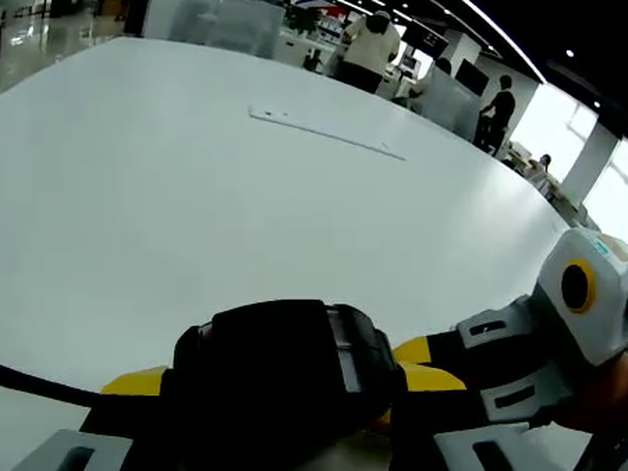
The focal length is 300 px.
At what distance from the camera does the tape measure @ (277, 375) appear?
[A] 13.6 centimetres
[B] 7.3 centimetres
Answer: [B] 7.3 centimetres
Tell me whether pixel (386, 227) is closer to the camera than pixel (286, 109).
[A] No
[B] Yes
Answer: [B] Yes
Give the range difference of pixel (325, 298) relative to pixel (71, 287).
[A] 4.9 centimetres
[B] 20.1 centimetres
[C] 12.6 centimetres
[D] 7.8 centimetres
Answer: [D] 7.8 centimetres
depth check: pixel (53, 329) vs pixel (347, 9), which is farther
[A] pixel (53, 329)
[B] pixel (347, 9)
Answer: [B] pixel (347, 9)
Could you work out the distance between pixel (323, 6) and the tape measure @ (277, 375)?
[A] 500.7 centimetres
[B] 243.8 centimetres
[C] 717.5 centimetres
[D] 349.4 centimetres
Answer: [C] 717.5 centimetres
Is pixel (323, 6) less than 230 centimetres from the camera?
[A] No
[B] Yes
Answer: [A] No
